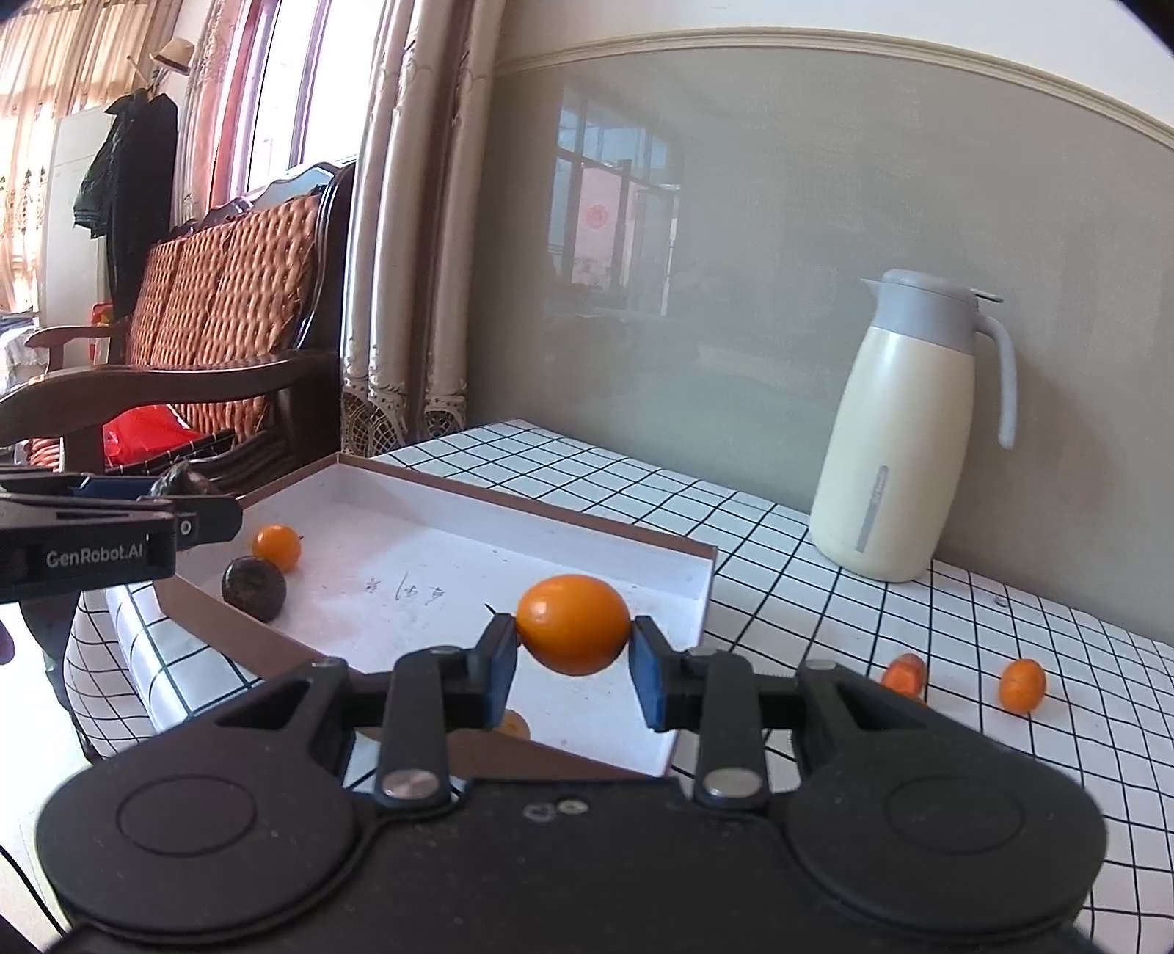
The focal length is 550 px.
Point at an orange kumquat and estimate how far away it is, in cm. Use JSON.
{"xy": [574, 624], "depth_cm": 13.5}
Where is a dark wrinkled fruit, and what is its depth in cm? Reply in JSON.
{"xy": [255, 585], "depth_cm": 29.8}
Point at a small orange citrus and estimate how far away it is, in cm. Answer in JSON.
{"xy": [278, 547], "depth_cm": 34.5}
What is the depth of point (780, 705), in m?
0.086
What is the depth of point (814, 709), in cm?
7.7
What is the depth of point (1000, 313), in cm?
41.1
